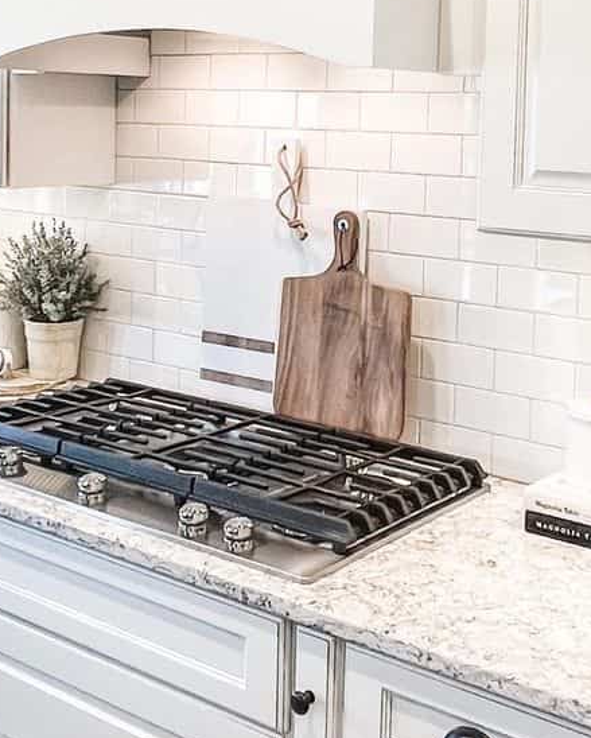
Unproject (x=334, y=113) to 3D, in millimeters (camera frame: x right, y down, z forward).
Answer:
(74, -486, 2367)

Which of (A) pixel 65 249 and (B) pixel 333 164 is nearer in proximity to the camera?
(B) pixel 333 164

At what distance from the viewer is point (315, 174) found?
241 cm

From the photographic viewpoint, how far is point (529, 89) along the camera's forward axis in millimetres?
1819

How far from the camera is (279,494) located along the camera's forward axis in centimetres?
197

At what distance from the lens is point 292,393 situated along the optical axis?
2437 millimetres

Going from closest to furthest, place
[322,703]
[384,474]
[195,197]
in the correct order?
[322,703] < [384,474] < [195,197]

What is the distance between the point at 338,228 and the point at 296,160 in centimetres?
17

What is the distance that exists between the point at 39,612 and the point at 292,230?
85cm

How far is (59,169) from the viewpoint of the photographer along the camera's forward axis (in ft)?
8.81

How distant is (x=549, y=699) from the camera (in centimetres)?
147

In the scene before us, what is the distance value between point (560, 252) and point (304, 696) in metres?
0.86

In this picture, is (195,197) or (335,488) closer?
(335,488)

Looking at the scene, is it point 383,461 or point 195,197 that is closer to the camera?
point 383,461

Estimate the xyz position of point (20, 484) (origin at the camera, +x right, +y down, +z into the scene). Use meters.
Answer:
(-0.46, 0.19, 2.17)

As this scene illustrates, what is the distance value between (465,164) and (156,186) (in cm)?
78

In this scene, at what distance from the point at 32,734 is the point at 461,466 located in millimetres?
839

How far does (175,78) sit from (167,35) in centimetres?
9

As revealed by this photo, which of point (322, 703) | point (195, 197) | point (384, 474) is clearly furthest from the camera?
point (195, 197)

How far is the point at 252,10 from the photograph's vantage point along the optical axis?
1927 millimetres

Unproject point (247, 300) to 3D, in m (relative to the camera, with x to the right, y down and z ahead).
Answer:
(-0.10, -0.14, 2.53)

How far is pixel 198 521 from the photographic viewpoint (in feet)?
6.34

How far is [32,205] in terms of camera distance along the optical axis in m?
2.99
